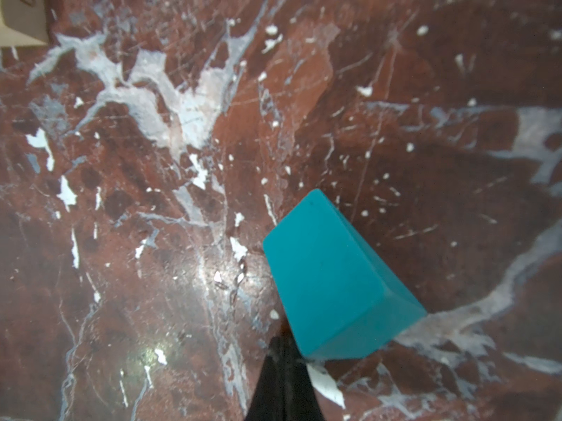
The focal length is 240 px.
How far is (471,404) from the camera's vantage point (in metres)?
0.088

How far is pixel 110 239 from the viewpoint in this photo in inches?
4.19

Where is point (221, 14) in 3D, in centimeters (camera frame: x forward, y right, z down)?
(8.0, -2.0, -6.2)

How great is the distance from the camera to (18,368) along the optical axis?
0.137m

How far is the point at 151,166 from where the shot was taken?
3.77 inches

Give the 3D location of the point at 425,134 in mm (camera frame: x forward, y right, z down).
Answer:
(75, 46, -22)

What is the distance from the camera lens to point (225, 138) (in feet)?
0.288

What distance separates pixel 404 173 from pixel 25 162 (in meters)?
0.160

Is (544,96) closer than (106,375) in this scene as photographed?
Yes

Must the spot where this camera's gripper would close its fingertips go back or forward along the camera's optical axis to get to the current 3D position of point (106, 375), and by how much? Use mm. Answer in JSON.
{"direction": "forward", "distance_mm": 30}

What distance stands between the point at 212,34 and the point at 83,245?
10.3 centimetres

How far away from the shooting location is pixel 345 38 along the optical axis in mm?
74

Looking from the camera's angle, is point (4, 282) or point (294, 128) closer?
point (294, 128)

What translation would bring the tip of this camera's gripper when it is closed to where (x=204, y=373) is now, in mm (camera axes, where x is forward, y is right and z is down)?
(16, -34, 20)

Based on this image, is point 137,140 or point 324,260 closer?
point 324,260

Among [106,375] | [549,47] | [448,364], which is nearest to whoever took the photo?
[549,47]

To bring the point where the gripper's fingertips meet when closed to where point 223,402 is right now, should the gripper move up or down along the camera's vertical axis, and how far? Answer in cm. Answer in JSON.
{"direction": "down", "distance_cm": 3.3}

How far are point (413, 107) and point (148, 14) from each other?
0.096 metres

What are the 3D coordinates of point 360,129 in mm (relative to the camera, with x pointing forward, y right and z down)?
(78, 26, -25)

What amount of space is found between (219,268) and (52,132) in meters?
0.091

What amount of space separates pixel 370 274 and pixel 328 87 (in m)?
0.056

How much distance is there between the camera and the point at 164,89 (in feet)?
0.291

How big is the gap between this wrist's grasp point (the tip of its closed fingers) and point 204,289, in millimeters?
38

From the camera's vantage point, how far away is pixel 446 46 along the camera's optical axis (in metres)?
0.070

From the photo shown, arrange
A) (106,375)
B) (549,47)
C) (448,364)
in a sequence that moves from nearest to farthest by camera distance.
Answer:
(549,47) → (448,364) → (106,375)

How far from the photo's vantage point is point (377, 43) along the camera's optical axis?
0.073 metres

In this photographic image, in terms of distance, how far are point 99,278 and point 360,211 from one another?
120 mm
